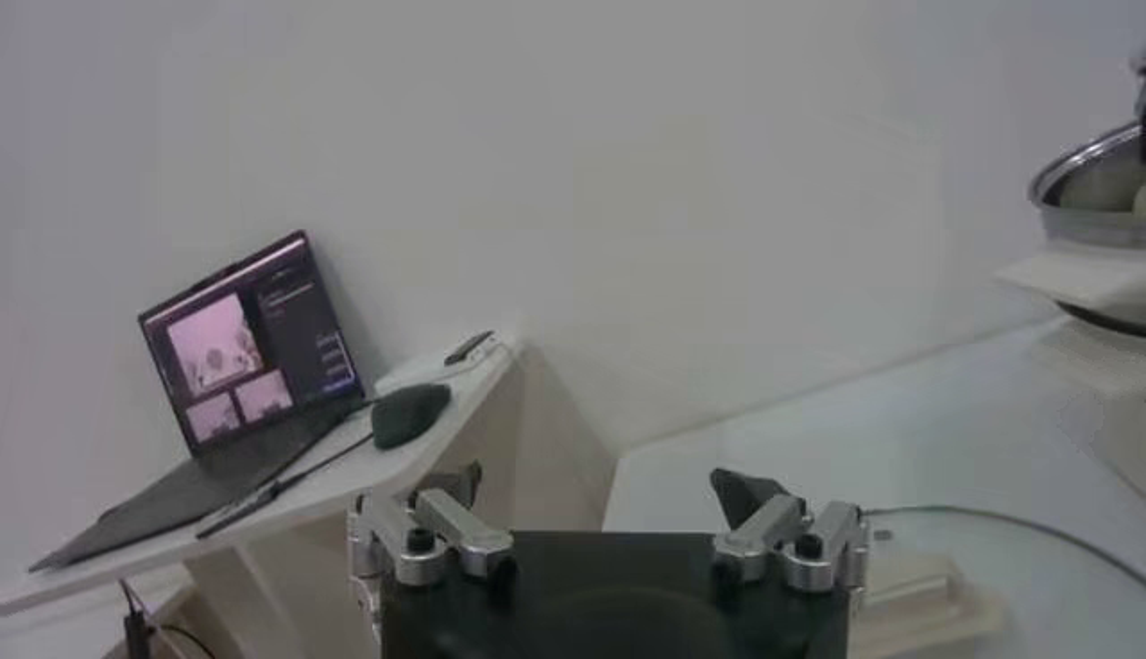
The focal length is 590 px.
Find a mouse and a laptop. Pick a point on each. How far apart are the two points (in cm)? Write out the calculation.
Mouse: pixel (409, 412), depth ≈ 56.9 cm
Laptop: pixel (242, 387), depth ≈ 88.2 cm
Offset across the image ≈ 34.1 cm
Depth offset = 88.2 − 56.9 = 31.3 cm
Distance = √(offset across the image² + depth offset²) = √(34.1² + 31.3²) = 46.3 cm
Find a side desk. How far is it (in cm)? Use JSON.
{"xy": [405, 470], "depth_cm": 49.6}
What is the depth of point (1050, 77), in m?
0.58
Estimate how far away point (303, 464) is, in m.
0.64
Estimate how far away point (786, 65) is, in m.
0.63
